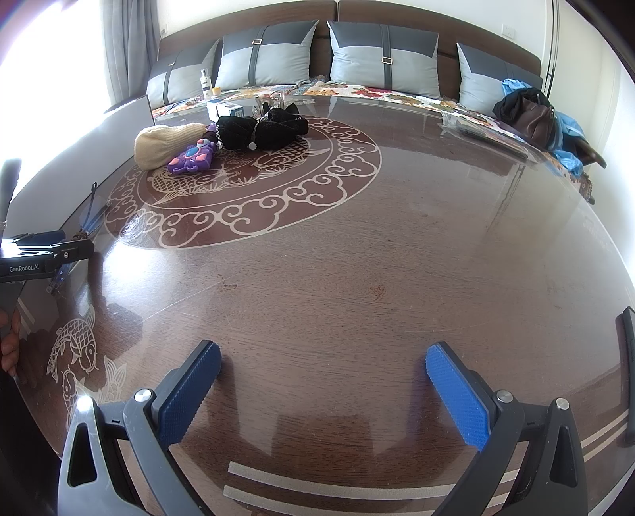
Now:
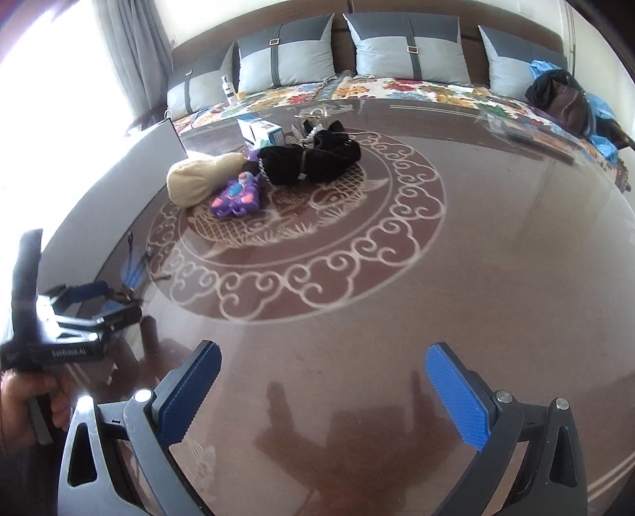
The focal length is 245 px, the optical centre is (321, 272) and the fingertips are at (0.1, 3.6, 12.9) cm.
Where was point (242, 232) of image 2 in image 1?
[191, 185]
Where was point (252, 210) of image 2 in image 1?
[203, 168]
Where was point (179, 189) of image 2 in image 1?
[144, 151]
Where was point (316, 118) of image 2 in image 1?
[274, 100]
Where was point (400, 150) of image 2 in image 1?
[347, 131]
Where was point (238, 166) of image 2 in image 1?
[198, 134]
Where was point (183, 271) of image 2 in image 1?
[134, 216]
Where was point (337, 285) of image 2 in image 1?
[264, 218]
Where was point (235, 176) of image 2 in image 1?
[194, 142]
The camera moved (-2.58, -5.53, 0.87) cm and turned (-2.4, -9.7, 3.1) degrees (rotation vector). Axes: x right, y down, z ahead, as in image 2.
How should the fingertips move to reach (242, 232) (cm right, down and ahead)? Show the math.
Same point in image 1: (191, 185)
Lens distortion: too large to triangulate
Depth ≈ 22.3 cm
Right of the camera ≈ -7.5 cm
Down from the camera ≈ -3.7 cm
From the fingertips = (right, down, depth) - fingertips = (-7.5, -3.7, 22.3) - (0.1, 3.6, 12.9) = (-7.6, -7.3, 9.4) cm
Would closing now pinch that exact spot? no
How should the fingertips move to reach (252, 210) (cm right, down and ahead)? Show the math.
Same point in image 1: (203, 168)
Lens distortion: too large to triangulate
Depth ≈ 23.0 cm
Right of the camera ≈ -6.9 cm
Down from the camera ≈ -6.1 cm
From the fingertips = (right, down, depth) - fingertips = (-6.9, -6.1, 23.0) - (0.1, 3.6, 12.9) = (-7.0, -9.7, 10.1) cm
Would closing now pinch that exact spot? no
